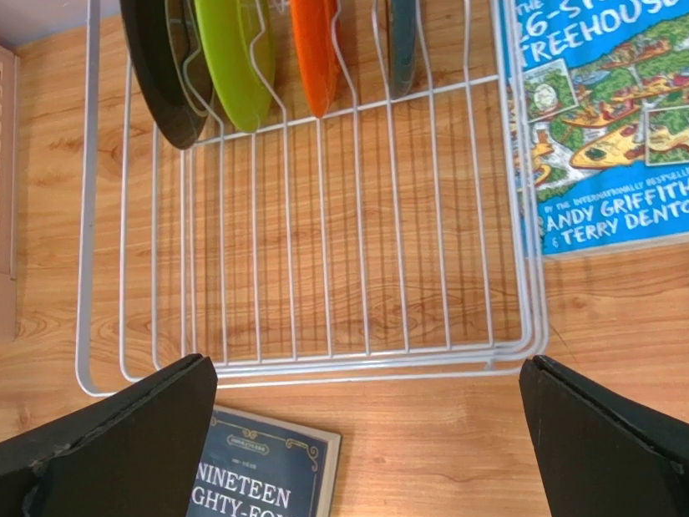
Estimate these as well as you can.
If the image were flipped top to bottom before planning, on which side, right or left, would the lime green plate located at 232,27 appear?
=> Left.
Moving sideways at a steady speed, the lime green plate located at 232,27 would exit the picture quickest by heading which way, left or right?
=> Left.
